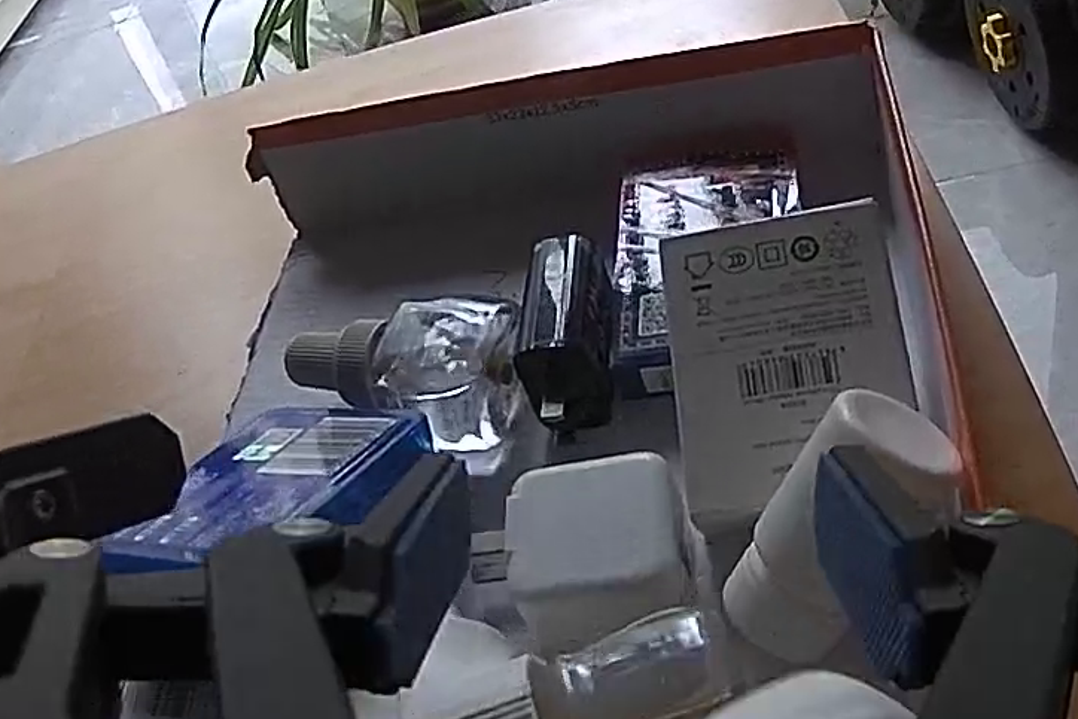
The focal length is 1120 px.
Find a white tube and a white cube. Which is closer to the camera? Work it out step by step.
White tube: at (779, 599), depth ≈ 23.1 cm
White cube: at (597, 532), depth ≈ 25.4 cm
Depths: 23.1 < 25.4
Closer to the camera: white tube
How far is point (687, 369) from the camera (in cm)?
27.4
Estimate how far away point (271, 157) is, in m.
0.400
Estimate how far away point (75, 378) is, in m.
0.390
